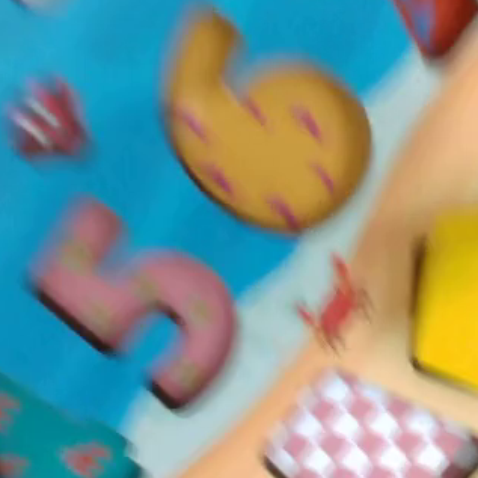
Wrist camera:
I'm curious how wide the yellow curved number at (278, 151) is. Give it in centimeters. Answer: In reality, the yellow curved number at (278, 151) is 3.7 centimeters wide.
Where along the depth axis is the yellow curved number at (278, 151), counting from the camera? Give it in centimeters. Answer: The depth of the yellow curved number at (278, 151) is 15.8 centimeters.
